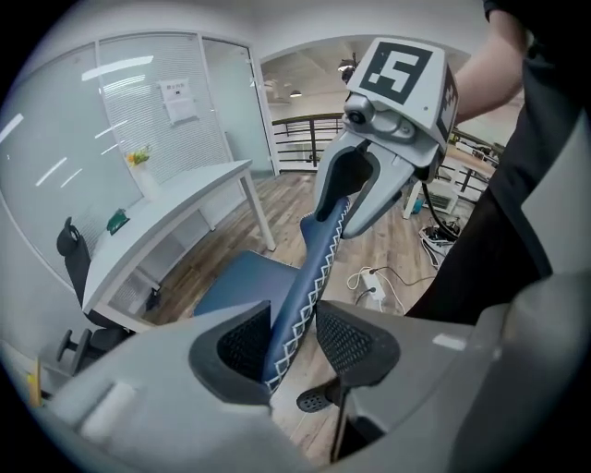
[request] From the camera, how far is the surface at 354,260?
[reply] ~1.022 metres
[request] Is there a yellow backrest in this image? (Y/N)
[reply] N
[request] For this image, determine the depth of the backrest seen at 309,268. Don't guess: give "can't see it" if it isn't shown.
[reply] ~0.105 metres
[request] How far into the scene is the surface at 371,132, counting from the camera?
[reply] ~0.103 metres
